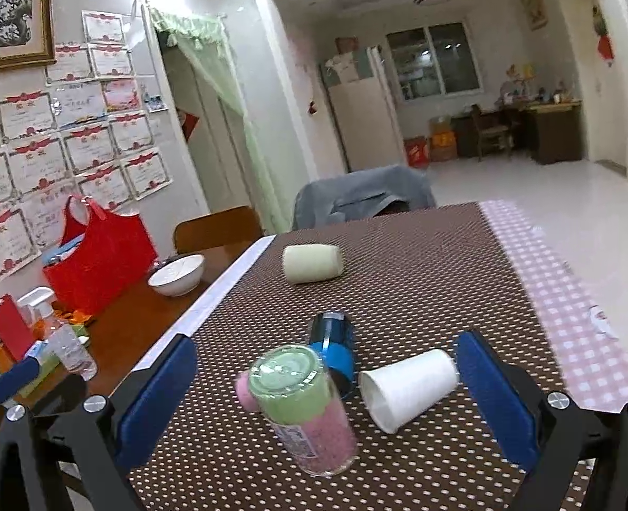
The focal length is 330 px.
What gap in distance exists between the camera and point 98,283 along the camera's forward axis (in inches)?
34.17

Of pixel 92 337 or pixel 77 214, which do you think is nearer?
pixel 92 337

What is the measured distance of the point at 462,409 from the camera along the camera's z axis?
289mm

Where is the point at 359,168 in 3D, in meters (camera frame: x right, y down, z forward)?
(0.564, -1.084, 3.953)

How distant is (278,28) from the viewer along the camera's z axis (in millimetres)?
2141

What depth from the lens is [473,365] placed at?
9.4 cm

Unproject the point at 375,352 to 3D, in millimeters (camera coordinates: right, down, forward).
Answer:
(81, 130, 417)

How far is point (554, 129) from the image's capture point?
275.9 centimetres

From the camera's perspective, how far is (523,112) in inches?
126.54

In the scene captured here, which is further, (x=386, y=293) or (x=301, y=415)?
(x=386, y=293)

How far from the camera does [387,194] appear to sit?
1.082 meters

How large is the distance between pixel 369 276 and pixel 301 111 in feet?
7.252

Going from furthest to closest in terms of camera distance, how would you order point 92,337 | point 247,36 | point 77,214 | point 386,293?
point 247,36
point 77,214
point 92,337
point 386,293

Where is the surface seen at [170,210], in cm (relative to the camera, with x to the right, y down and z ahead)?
(-72.3, -22.0, 151.2)

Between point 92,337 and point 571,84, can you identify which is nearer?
point 92,337

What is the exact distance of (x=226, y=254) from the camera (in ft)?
3.194

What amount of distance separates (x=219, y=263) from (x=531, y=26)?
4.978m

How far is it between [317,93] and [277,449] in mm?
3398

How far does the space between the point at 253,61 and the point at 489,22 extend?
3.847 meters

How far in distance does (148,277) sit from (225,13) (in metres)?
2.311

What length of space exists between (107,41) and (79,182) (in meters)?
0.748

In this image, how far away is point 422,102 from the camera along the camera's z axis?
437.6 centimetres

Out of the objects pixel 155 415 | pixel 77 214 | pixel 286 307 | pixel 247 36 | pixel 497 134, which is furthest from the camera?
pixel 497 134
